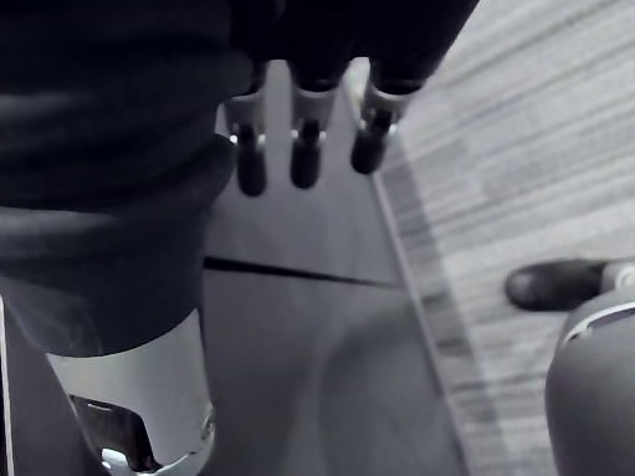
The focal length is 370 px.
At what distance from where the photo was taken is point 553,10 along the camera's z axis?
542 mm

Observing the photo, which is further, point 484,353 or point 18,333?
point 484,353

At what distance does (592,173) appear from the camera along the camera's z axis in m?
0.508

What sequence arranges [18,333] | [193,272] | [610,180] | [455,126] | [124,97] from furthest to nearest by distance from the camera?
1. [455,126]
2. [610,180]
3. [18,333]
4. [193,272]
5. [124,97]

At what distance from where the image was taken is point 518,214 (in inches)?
21.56

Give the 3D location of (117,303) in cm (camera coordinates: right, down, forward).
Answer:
(-3.4, 1.1, 6.3)

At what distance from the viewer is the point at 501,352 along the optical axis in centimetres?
54.8

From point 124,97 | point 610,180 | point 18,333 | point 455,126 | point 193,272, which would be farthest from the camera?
point 455,126

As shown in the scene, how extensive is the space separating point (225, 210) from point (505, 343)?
0.493 m

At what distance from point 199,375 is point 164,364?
0.017 metres

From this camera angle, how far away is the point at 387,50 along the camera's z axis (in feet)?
0.307

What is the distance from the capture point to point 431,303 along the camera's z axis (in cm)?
60.2

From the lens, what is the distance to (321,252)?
0.292 metres

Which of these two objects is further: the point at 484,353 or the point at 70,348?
the point at 484,353

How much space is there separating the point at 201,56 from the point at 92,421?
7.8cm

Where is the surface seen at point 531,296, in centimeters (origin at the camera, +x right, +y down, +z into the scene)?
(29.4, 8.0, 53.4)

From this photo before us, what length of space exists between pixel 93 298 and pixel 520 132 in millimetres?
615

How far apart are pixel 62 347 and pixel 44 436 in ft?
0.187

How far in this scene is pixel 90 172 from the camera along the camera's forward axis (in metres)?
0.050

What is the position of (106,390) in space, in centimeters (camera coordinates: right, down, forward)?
(-4.2, 3.0, 7.3)

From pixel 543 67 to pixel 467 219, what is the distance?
235mm

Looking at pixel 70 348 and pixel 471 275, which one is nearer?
pixel 70 348

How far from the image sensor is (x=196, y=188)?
0.200 feet
